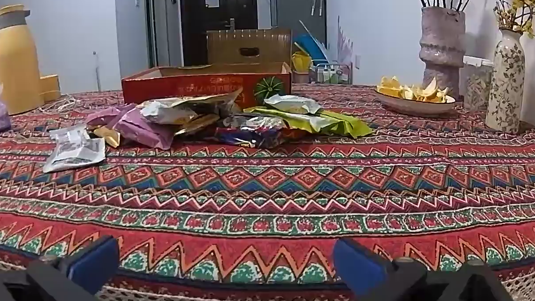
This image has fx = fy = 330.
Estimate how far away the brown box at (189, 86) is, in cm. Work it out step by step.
Real size ≈ 32.7 cm
Endpoints: (122, 88), (291, 84)
Size in the image = √((291 − 122)² + (88 − 84)²) = 169 px
Depth = focal length × real size ÷ size in the image = 330 × 32.7 ÷ 169 = 63.9 cm
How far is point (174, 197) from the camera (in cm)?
30.5
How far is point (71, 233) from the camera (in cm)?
24.5
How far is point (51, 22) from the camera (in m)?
2.826
